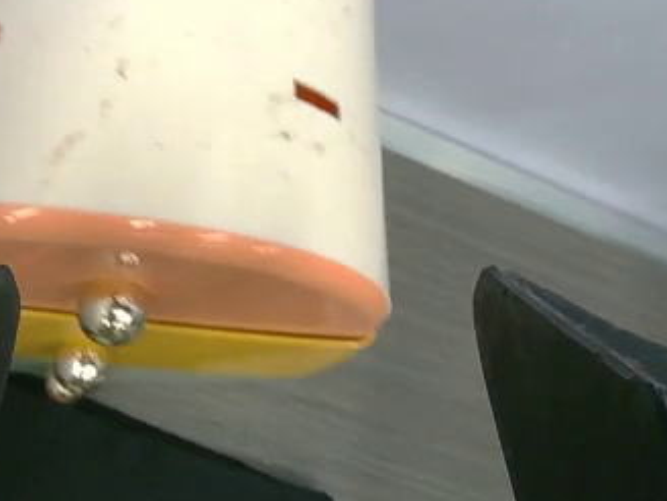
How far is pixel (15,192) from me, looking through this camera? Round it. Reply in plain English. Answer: About 21 cm from the camera.
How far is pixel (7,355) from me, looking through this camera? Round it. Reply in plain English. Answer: About 14 cm from the camera.
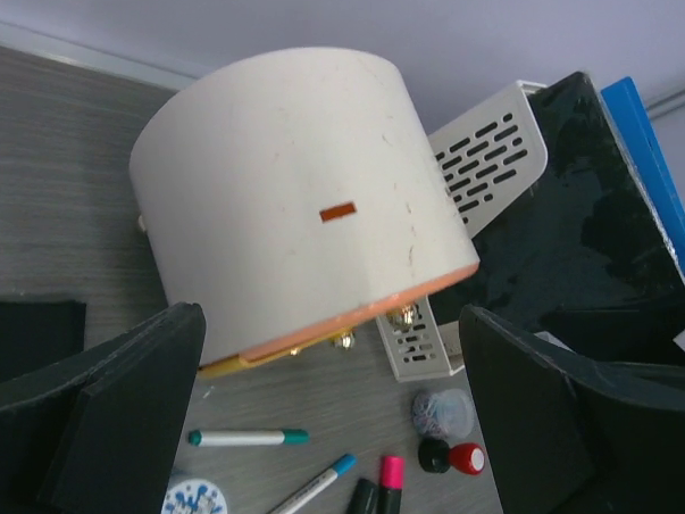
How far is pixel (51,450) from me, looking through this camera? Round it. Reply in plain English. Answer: About 7 cm from the camera.
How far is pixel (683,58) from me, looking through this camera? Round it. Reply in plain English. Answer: About 65 cm from the camera.
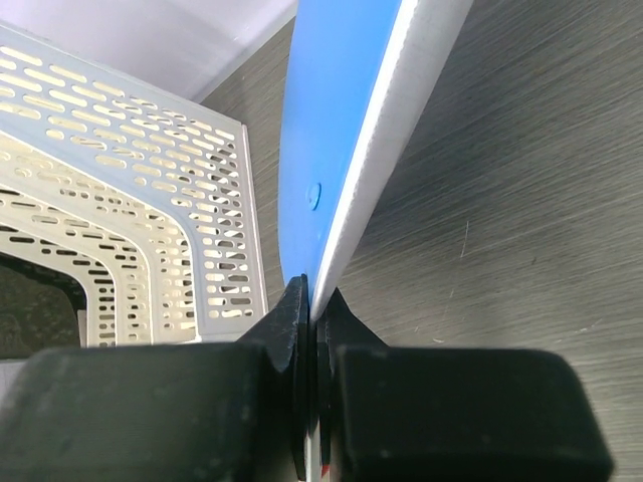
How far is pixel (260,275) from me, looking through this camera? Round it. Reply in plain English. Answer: About 43 cm from the camera.
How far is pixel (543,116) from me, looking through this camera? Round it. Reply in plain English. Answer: About 28 cm from the camera.
